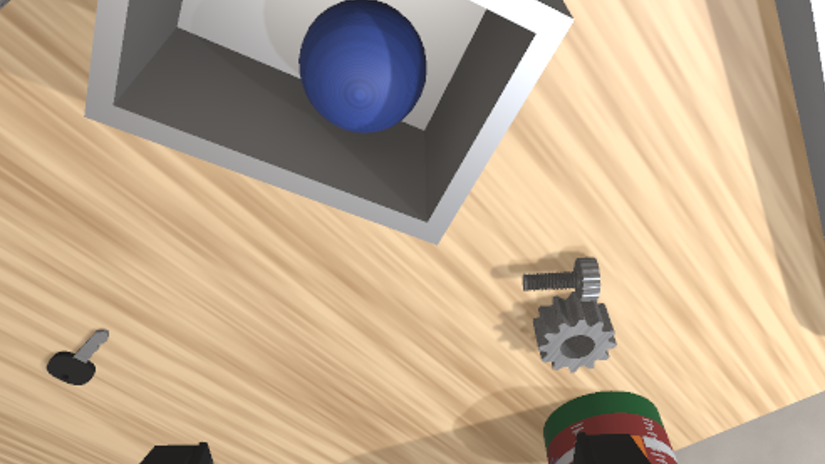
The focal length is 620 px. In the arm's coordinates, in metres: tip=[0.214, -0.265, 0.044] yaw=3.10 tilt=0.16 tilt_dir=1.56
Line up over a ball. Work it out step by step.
Ball: pixel (363, 66)
Going straight down, the gripper lands at: (402, 69)
Offset right in the picture ≈ -0.011 m
Offset up in the picture ≈ 0.003 m
Picture right, in the arm's axes = (cos(yaw), sin(yaw)) = (cos(3.10), sin(3.10)) = (-0.999, 0.042)
Picture up, in the arm's axes = (-sin(yaw), cos(yaw)) = (-0.042, -0.999)
Move = offset right × picture right + offset up × picture up = -0.011 × (-0.999, 0.042) + 0.003 × (-0.042, -0.999) = (0.011, -0.003) m
Goal = tip + move = (0.214, -0.265) + (0.011, -0.003) = (0.225, -0.268) m
Distance to move = √(0.011² + (-0.003)²) = 0.011 m
Lined up before moving (within 0.02 m)? 0.011 < 0.02, so yes
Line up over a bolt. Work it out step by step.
Bolt: pixel (570, 278)
Going straight down, the gripper lands at: (402, 69)
Offset right in the picture ≈ 0.066 m
Offset up in the picture ≈ -0.106 m
Picture right, in the arm's axes = (cos(yaw), sin(yaw)) = (cos(3.10), sin(3.10)) = (-0.999, 0.042)
Picture up, in the arm's axes = (-sin(yaw), cos(yaw)) = (-0.042, -0.999)
Move = offset right × picture right + offset up × picture up = 0.066 × (-0.999, 0.042) + (-0.106) × (-0.042, -0.999) = (-0.061, 0.109) m
Goal = tip + move = (0.214, -0.265) + (-0.061, 0.109) = (0.153, -0.156) m
Distance to move = √((-0.061)² + 0.109²) = 0.125 m
Lined up before moving (within 0.02 m)? 0.125 ≥ 0.02, so no
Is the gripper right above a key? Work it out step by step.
Key: pixel (77, 362)
Going straight down, the gripper lands at: (402, 69)
Offset right in the picture ≈ -0.175 m
Offset up in the picture ≈ -0.158 m
Picture right, in the arm's axes = (cos(yaw), sin(yaw)) = (cos(3.10), sin(3.10)) = (-0.999, 0.042)
Picture up, in the arm's axes = (-sin(yaw), cos(yaw)) = (-0.042, -0.999)
Move = offset right × picture right + offset up × picture up = -0.175 × (-0.999, 0.042) + (-0.158) × (-0.042, -0.999) = (0.181, 0.150) m
Goal = tip + move = (0.214, -0.265) + (0.181, 0.150) = (0.395, -0.115) m
Distance to move = √(0.181² + 0.150²) = 0.235 m
Lined up (within 0.02 m)? 0.235 ≥ 0.02, so no
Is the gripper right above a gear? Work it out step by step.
Gear: pixel (569, 324)
Going straight down, the gripper lands at: (402, 69)
Offset right in the picture ≈ 0.067 m
Offset up in the picture ≈ -0.128 m
Picture right, in the arm's axes = (cos(yaw), sin(yaw)) = (cos(3.10), sin(3.10)) = (-0.999, 0.042)
Picture up, in the arm's axes = (-sin(yaw), cos(yaw)) = (-0.042, -0.999)
Move = offset right × picture right + offset up × picture up = 0.067 × (-0.999, 0.042) + (-0.128) × (-0.042, -0.999) = (-0.062, 0.131) m
Goal = tip + move = (0.214, -0.265) + (-0.062, 0.131) = (0.152, -0.134) m
Distance to move = √((-0.062)² + 0.131²) = 0.145 m
Lined up (within 0.02 m)? 0.145 ≥ 0.02, so no
